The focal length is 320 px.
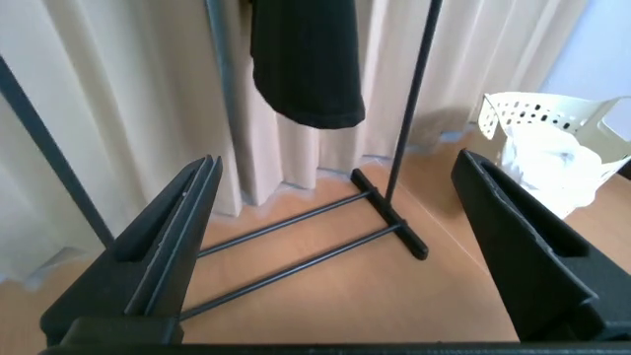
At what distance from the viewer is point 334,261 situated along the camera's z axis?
3.141 ft

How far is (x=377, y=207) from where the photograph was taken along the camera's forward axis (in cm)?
110.9

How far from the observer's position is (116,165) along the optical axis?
841 millimetres

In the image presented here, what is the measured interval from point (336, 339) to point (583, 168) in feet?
2.327

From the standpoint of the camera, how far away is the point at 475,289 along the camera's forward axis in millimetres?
885

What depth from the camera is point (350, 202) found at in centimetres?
113.7

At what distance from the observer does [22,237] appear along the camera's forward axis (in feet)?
2.808

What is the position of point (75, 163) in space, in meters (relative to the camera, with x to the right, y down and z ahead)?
(-0.585, -0.041, 0.795)

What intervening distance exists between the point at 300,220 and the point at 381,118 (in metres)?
0.469

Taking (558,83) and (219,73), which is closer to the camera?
(219,73)

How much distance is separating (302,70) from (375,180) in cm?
89.1

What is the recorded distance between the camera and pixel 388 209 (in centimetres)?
106.2

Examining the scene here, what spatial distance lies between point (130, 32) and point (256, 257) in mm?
655

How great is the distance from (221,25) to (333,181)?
68.6cm

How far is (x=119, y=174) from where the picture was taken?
86.1 centimetres

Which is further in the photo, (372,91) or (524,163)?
(372,91)

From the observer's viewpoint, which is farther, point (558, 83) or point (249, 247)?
point (558, 83)

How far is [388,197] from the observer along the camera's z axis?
1.050 meters

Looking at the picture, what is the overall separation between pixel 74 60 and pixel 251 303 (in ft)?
2.288

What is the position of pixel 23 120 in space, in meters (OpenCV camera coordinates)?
(-0.449, -0.092, 0.499)

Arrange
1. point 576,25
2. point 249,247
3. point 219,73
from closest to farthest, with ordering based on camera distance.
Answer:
point 219,73 → point 249,247 → point 576,25

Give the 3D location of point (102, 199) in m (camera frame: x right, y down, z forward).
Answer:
(-0.574, 0.055, 0.880)

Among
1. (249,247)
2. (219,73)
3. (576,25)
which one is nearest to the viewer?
(219,73)
